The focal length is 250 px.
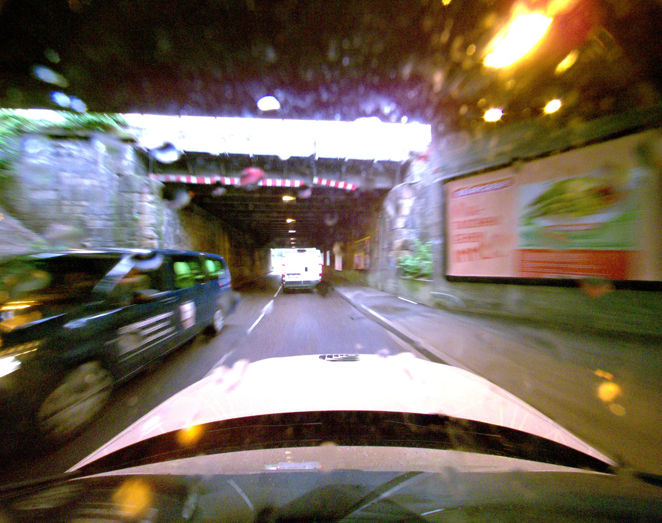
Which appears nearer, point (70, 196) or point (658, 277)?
point (658, 277)

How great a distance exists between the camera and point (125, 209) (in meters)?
8.33

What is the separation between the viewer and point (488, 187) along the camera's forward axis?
6.13 meters

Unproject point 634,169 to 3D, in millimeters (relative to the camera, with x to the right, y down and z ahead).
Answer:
(5313, -1582, 4412)

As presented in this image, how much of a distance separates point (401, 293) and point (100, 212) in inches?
422

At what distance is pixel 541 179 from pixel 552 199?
1.59 ft

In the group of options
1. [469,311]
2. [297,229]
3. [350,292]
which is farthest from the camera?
[297,229]

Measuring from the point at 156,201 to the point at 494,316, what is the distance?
11.0 meters

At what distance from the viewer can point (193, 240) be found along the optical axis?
38.3 ft

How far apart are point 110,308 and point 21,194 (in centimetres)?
946

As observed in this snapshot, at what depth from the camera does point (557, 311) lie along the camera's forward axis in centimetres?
519

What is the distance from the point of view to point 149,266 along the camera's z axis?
3904 mm

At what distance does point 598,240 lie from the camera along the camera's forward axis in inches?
187

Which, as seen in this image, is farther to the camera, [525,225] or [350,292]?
[350,292]

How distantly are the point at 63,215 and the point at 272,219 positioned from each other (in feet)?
34.1

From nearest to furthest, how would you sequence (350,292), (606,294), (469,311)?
(606,294)
(469,311)
(350,292)

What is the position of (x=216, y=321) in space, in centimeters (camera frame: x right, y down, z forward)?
(-258, 132, 535)

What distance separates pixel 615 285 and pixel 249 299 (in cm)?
1123

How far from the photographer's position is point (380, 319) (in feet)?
20.3

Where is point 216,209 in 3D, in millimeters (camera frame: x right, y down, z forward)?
(-6712, -2825, 14003)

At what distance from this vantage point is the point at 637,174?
4387mm

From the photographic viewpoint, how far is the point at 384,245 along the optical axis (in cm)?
1116

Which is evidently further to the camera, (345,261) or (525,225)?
(345,261)
